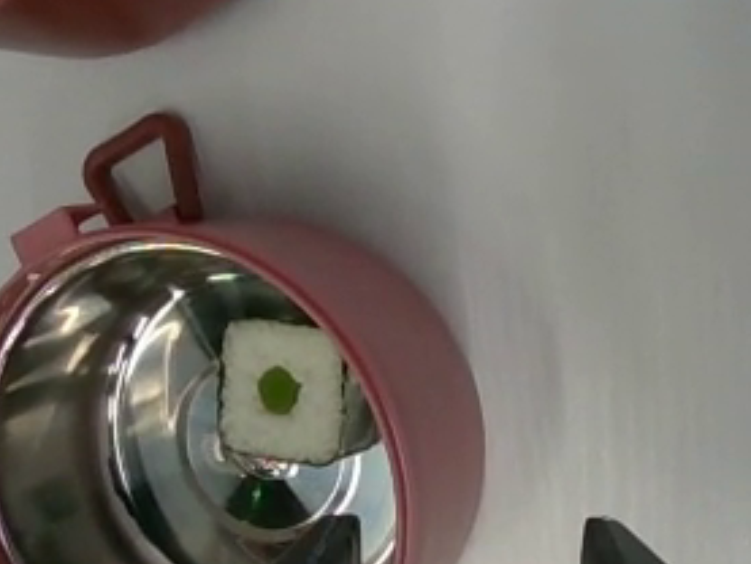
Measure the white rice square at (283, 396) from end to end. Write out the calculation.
Actual size ≈ 4.0 cm
Edges: (283, 324), (283, 459)
Size in pixels = 459 - 324 = 135 px
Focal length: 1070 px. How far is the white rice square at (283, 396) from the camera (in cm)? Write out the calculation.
Depth = focal length · actual size / size in pixels = 1070 · 4.0 / 135 = 31.7 cm
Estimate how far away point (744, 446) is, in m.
0.303
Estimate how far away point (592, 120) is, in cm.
29.8
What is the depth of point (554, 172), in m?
0.303
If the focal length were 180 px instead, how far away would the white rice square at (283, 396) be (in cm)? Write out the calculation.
Depth = focal length · actual size / size in pixels = 180 · 4.0 / 135 = 5.3 cm
